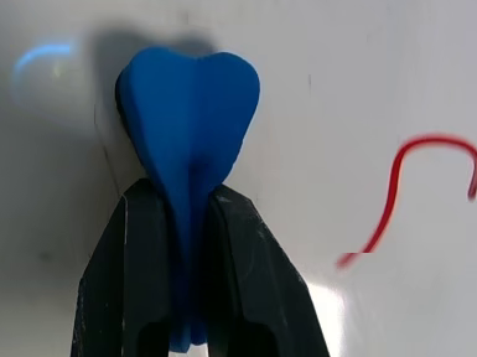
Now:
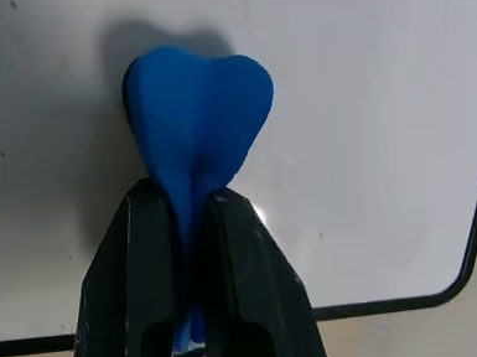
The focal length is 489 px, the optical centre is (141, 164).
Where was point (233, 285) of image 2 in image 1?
on the gripper
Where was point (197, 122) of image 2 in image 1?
moved
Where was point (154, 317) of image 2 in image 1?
on the gripper
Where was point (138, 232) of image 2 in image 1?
on the gripper
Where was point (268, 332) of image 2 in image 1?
on the gripper
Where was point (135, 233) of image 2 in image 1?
on the gripper
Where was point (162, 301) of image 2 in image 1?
on the gripper
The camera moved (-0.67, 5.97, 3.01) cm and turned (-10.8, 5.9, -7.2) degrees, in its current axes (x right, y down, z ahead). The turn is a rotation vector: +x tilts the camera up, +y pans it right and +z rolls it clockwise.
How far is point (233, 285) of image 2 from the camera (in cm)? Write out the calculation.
In image 1: it moves with the camera, so can't triangulate
Depth by eye ≈ 8.6 cm
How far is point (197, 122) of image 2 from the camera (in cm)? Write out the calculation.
In image 1: it moved, so can't triangulate
Depth by eye ≈ 11.7 cm
